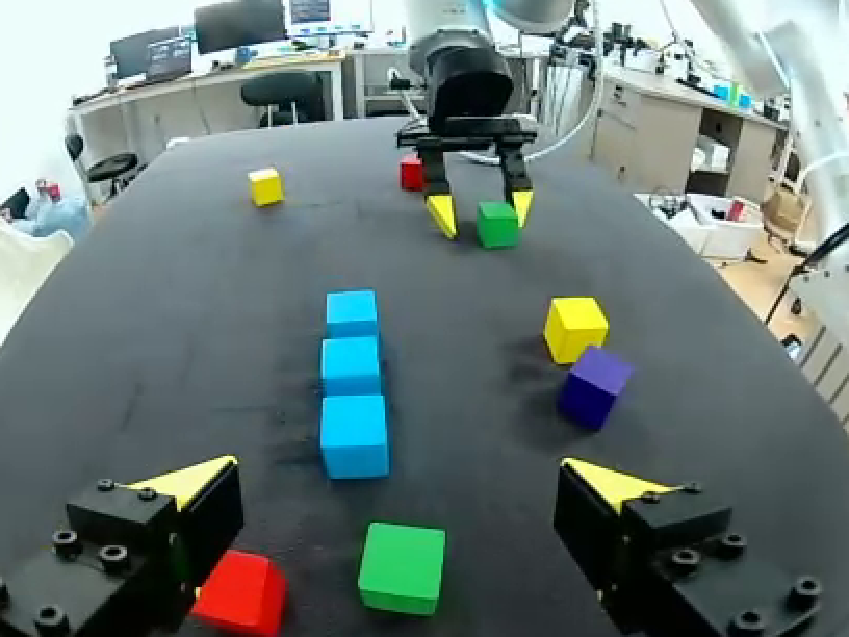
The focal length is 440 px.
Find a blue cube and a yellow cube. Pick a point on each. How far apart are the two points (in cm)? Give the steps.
Blue cube: pixel (356, 450), depth ≈ 19.4 cm
Yellow cube: pixel (577, 325), depth ≈ 25.2 cm
Gap across the image ≈ 14.0 cm
Depth gap = 25.2 − 19.4 = 5.8 cm
Total distance = √(gap across the image² + depth gap²) = √(14.0² + 5.8²) = 15.2 cm
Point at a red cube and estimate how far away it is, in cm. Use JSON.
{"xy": [240, 598], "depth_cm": 13.1}
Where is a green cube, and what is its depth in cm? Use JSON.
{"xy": [402, 556], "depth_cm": 14.9}
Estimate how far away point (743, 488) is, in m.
0.179
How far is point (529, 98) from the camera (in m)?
2.574
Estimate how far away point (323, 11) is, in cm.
236.6
